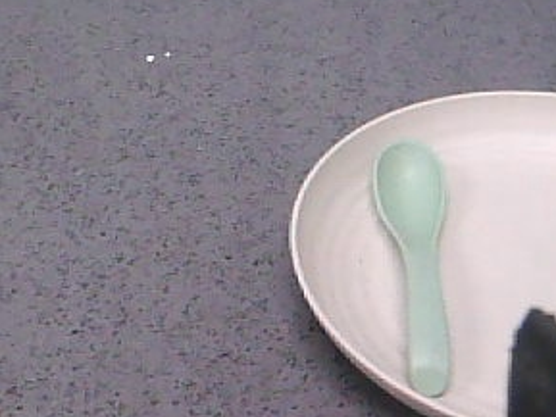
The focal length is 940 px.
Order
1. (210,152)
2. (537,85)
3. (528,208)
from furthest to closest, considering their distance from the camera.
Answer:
(537,85), (210,152), (528,208)

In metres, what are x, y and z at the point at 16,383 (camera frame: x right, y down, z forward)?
(-0.109, 0.073, 0.391)

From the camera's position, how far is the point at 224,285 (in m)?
0.43

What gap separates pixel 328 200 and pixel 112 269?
10.7 cm

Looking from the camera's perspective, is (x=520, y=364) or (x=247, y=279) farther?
(x=247, y=279)

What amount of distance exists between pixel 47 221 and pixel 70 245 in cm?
2.4

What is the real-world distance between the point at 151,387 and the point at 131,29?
0.31 m

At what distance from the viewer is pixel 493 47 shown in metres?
0.60

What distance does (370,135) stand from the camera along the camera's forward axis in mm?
471

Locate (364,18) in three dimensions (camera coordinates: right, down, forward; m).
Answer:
(0.058, -0.127, 0.630)

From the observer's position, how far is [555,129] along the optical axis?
0.49 metres

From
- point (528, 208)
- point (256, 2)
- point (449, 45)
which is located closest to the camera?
point (528, 208)

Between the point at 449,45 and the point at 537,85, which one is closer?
the point at 537,85

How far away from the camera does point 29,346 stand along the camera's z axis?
406 mm

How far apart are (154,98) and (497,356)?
0.873 feet

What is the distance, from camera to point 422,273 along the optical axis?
41.1cm

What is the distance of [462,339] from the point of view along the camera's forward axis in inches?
15.77

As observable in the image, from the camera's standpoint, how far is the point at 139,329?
413 mm

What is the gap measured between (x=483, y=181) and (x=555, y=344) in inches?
14.99

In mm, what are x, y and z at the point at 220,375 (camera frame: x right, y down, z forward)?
(-24, 70, 392)

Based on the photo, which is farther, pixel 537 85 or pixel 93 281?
pixel 537 85

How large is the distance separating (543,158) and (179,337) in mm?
211

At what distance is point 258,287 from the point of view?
0.43m
